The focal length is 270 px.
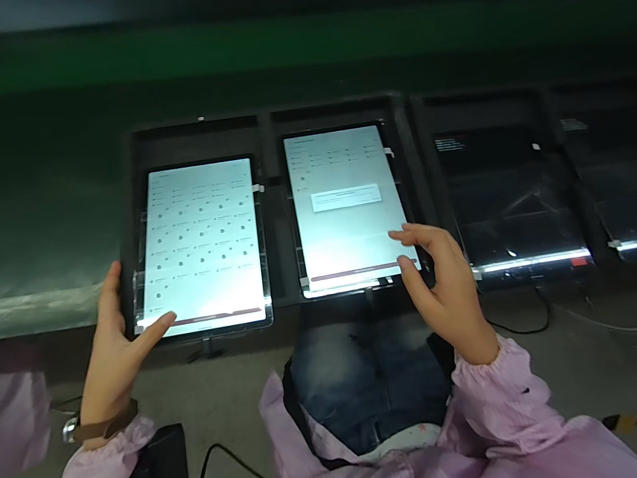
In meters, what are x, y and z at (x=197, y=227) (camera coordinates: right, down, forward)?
(-0.168, -0.016, 0.377)

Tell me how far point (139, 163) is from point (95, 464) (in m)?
0.362

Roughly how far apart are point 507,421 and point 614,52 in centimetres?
101.3

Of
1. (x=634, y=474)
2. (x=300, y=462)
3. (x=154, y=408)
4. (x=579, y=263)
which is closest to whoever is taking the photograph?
(x=634, y=474)

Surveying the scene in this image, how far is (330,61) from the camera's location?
0.536 metres

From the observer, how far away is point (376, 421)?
1.429 feet

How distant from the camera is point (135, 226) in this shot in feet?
1.229

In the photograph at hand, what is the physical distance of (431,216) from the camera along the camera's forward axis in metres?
0.378

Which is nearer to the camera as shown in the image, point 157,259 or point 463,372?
point 463,372

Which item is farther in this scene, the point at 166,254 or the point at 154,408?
the point at 154,408

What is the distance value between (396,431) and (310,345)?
7.65 inches

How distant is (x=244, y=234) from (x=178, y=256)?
0.298 feet

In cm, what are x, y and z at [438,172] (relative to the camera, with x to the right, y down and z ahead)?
(17.5, -9.7, 39.7)

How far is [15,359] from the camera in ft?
2.058

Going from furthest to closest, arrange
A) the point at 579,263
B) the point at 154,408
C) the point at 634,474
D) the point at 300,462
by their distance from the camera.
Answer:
the point at 154,408
the point at 300,462
the point at 579,263
the point at 634,474

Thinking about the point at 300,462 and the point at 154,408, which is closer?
the point at 300,462

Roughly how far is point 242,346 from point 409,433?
814mm

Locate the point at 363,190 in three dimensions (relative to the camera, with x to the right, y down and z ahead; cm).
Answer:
(6.5, -7.0, 39.2)

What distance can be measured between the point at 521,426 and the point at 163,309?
1.501ft

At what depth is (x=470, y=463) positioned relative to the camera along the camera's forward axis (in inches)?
11.58

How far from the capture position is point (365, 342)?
56.1 centimetres

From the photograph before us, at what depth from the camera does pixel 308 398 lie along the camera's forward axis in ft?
1.575

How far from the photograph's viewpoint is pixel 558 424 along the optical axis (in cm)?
31.7
